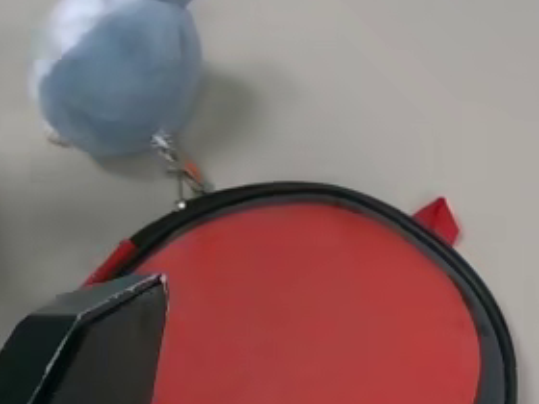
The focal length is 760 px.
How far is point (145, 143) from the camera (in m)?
0.33
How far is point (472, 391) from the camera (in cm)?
29.4
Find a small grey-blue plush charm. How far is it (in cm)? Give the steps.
Position in the image: (118, 62)
Opposite edges: (37, 57), (201, 61)
Apparent span = √((201 − 37)² + (61 − 57)²) = 164 px
Real span ≈ 6.6 cm
Distance from the camera = focal length × real span / apparent span = 760 × 6.6 / 164 = 30.6 cm
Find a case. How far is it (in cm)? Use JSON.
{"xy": [303, 351], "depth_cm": 29.4}
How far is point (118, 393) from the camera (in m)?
0.08
